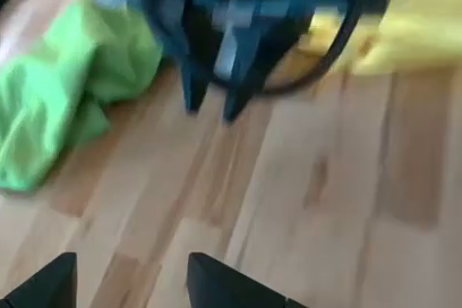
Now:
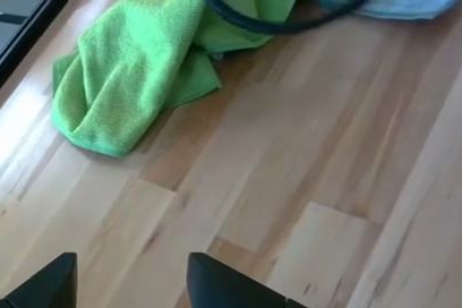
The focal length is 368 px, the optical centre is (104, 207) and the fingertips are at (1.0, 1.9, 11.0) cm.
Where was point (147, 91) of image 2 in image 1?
[49, 133]
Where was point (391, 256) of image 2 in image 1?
[238, 255]
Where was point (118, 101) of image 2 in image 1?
[24, 143]
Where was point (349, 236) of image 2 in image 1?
[210, 242]
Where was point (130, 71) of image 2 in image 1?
[34, 117]
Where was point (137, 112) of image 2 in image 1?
[42, 152]
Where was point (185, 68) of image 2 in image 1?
[80, 114]
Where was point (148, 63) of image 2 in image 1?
[49, 110]
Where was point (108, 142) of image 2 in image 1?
[18, 179]
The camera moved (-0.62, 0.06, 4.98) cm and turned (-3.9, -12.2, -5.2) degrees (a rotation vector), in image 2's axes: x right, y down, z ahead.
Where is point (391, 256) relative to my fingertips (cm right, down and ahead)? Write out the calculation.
Same point in image 1: (238, 255)
Lens distortion: small
With the camera's turn undone = (238, 255) rotated by (3.9, 12.2, 5.2) degrees = (330, 250)
Shift in x = 330 - 391 = -61 px
Pixels from centre = 330 - 104 = 226 px
Depth = (focal length × move right - pixels from centre × move ahead) / shift = (368 × (-0.62) - 226 × 4.98) / (-61) = (-228.16 - 1125.48) / (-61) = -1353.64 / (-61) = 22.2 cm
Right of the camera ≈ 17.6 cm
Down from the camera ≈ 3.0 cm
Offset = (right, down, depth) - fingertips = (17.6, 3.0, 22.2) - (1.0, 1.9, 11.0) = (16.6, 1.1, 11.2) cm
Between the fingers? no
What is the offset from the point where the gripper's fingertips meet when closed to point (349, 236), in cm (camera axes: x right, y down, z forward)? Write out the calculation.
Same point in image 1: (210, 242)
Lens distortion: small
With the camera's turn undone = (210, 242) rotated by (3.9, 12.2, 5.2) degrees = (298, 233)
Shift in x = 298 - 349 = -51 px
Pixels from centre = 298 - 104 = 194 px
Depth = (focal length × move right - pixels from centre × move ahead) / shift = (368 × (-0.62) - 194 × 4.98) / (-51) = (-228.16 - 966.12) / (-51) = -1194.28 / (-51) = 23.4 cm
Right of the camera ≈ 15.8 cm
Down from the camera ≈ 1.8 cm
Offset = (right, down, depth) - fingertips = (15.8, 1.8, 23.4) - (1.0, 1.9, 11.0) = (14.8, -0.1, 12.4) cm
Between the fingers? no
